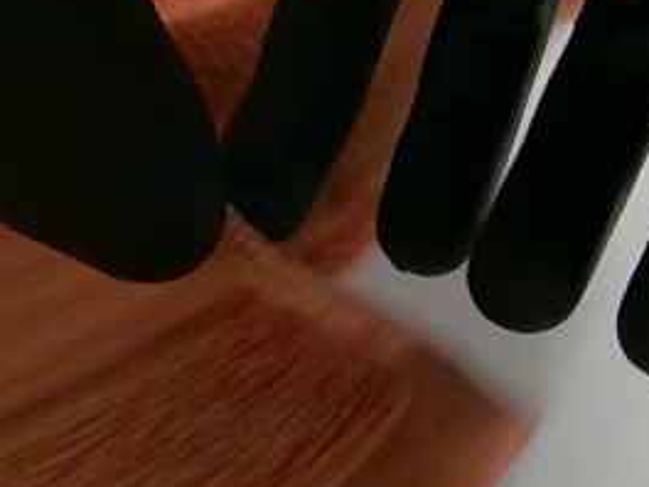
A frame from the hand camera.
Input: Depth of the point at (291, 276) from the viewer in centimetres? Tell me briefly.
Output: Looks like 18.6 cm.
Input: Depth of the point at (527, 463) from the viewer in centimetres? Tell me briefly.
Output: Looks like 19.0 cm.
Input: Depth of the point at (153, 416) from the viewer in centimetres? Tell me briefly.
Output: Looks like 16.3 cm.
Input: Depth of the point at (338, 397) from the viewer in centimetres? Tell me briefly.
Output: Looks like 17.9 cm.
Input: Depth of the point at (3, 269) from the viewer in centimetres? Tell me briefly.
Output: Looks like 16.3 cm.
Input: Depth of the point at (148, 348) from the viewer in centimetres? Tell me briefly.
Output: Looks like 16.8 cm.
Input: Find the distance between the point at (178, 461) and the camera. Use centimetres. Tell me briefly.
Output: Somewhere near 16.1 cm.
